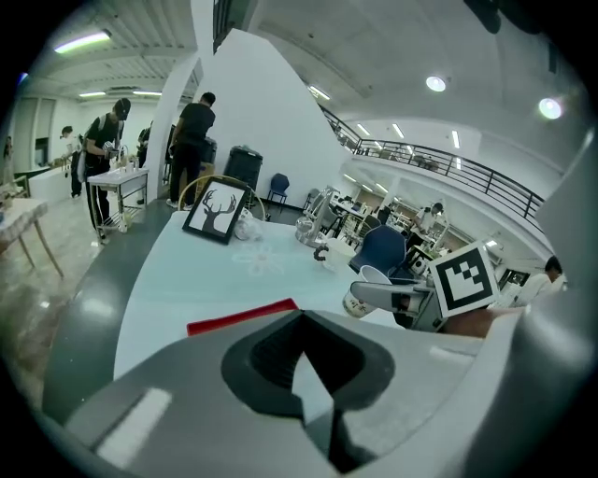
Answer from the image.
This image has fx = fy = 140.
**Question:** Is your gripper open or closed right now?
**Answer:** It's partly open.

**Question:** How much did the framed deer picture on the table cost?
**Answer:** I can't tell the price of the framed deer picture from this view.

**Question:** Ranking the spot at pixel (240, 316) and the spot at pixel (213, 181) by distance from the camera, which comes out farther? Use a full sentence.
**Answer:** Of the spot at pixel (240, 316) and the spot at pixel (213, 181), the camera is farther from the spot at pixel (213, 181).

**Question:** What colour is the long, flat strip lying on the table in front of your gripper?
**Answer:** The long, flat strip is red.

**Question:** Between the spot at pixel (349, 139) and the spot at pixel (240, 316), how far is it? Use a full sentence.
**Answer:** The straight-line distance between the spot at pixel (240, 316) and the spot at pixel (349, 139) is 233.8in.

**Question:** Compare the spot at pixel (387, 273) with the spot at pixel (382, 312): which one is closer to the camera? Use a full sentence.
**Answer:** Of the two, the spot at pixel (387, 273) and the spot at pixel (382, 312), the one nearest the camera is the spot at pixel (382, 312).

